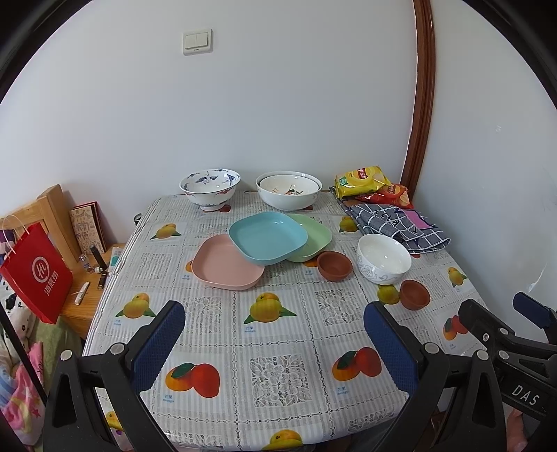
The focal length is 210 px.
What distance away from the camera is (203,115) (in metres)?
0.56

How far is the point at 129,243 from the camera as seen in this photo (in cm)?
46.5

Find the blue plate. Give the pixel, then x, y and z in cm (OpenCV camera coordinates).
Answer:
[267,242], at (-1.5, 0.0, 44.1)

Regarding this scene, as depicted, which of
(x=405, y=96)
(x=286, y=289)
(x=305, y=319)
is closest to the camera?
(x=305, y=319)

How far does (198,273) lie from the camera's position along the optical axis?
389 mm

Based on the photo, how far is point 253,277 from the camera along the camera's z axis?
397 mm

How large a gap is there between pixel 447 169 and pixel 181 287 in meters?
0.88

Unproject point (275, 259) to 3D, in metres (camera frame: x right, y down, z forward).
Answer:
(0.001, 0.030, 0.374)

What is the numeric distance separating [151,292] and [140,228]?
0.26 meters

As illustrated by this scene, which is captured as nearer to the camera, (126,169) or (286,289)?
(286,289)

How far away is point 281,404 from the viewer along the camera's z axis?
225 millimetres

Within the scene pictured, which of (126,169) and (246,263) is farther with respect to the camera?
(126,169)

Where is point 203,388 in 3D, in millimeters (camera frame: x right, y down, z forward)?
(-99, 202, 234)

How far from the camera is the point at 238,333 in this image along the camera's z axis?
31.0 centimetres

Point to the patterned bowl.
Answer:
(209,188)

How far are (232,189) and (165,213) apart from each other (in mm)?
223

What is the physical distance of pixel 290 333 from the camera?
1.035 ft

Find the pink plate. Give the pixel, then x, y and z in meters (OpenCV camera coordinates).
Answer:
(226, 266), at (-0.098, 0.049, 0.419)

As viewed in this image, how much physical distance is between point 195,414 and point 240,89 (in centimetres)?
76.5

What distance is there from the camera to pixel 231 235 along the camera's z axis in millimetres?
420
